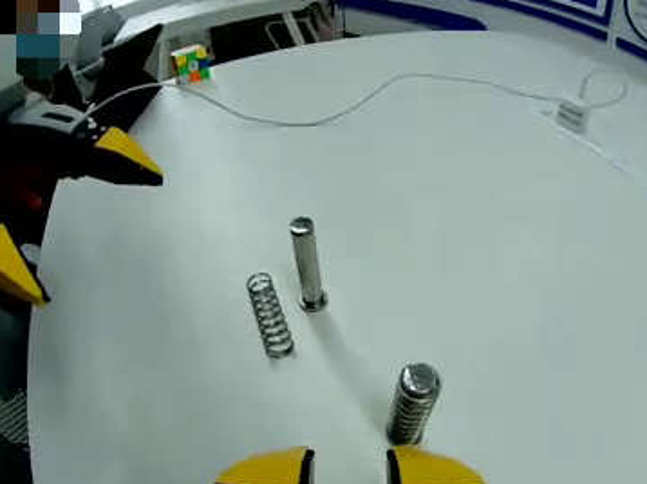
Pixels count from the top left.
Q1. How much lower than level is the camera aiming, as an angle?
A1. 42 deg

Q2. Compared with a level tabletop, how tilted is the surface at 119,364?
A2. 0 deg

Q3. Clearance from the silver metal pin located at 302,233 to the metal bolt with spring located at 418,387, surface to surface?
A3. 3.1 in

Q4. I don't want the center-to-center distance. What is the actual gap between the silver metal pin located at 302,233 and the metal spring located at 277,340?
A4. 0.4 in

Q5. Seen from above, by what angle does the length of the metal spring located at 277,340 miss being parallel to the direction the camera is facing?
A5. 16 deg

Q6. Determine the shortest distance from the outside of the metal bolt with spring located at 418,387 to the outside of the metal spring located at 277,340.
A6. 2.6 in

